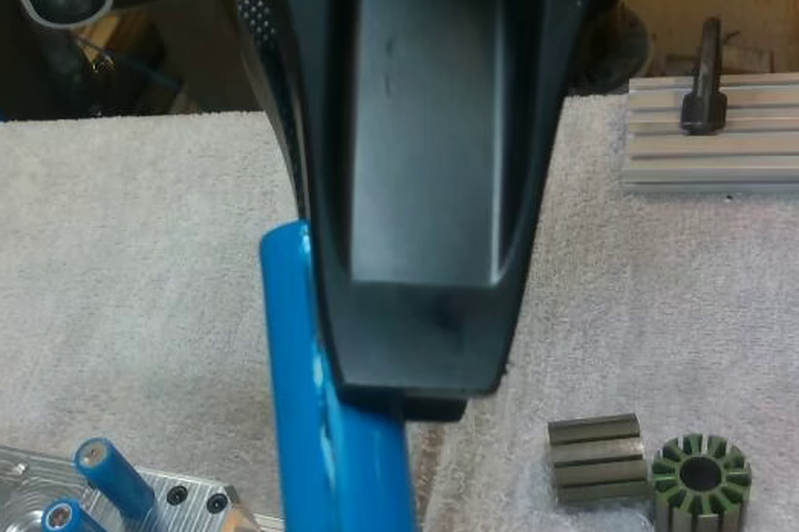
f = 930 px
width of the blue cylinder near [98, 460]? 0.017 metres
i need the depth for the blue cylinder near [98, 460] 0.408 metres
